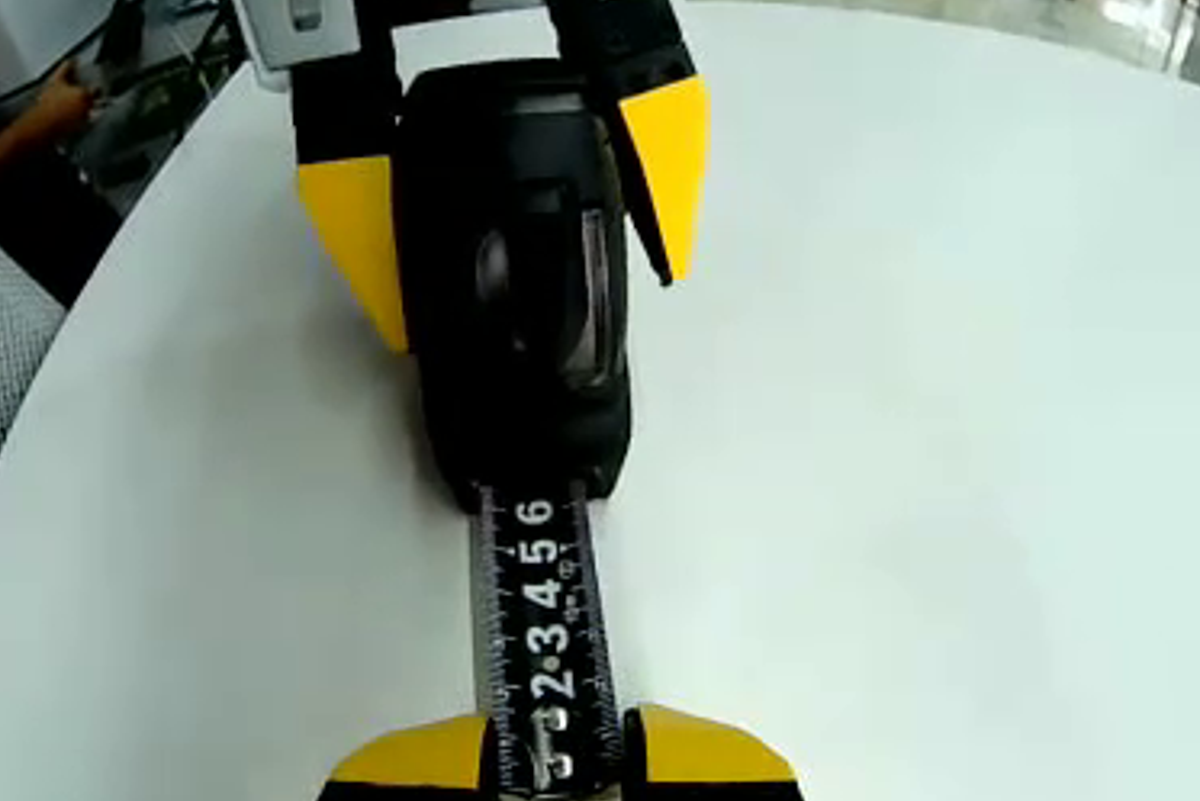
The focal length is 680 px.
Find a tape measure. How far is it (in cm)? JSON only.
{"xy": [551, 709], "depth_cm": 11.4}
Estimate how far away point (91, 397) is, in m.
0.199
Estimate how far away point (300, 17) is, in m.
0.123
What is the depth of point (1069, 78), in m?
0.355
